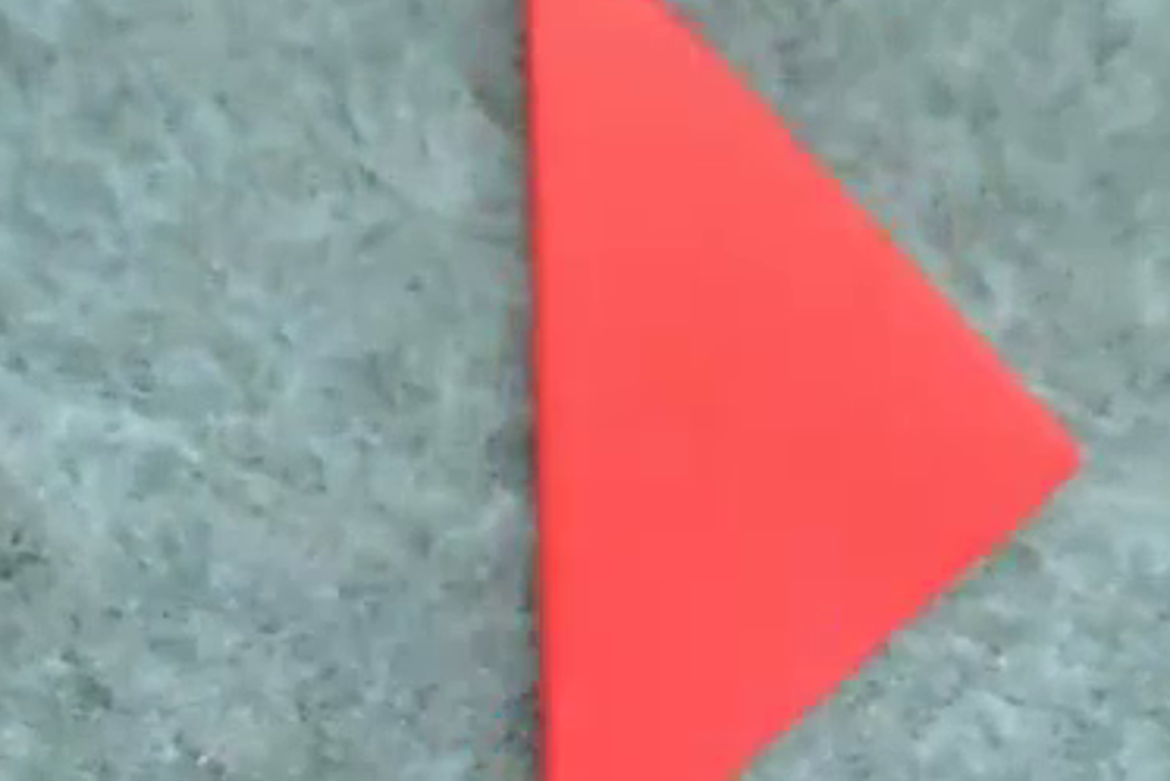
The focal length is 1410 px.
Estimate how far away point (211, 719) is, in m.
0.143
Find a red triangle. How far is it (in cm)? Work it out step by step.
Location: (785, 446)
Endpoints: (536, 396), (1019, 386)
Size in the image = √((1019 − 536)² + (396 − 386)²) = 483 px
True size ≈ 4.3 cm
Depth = focal length × true size / size in the image = 1410 × 4.3 / 483 = 12.6 cm
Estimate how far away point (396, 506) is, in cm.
13.5
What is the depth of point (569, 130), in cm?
11.9
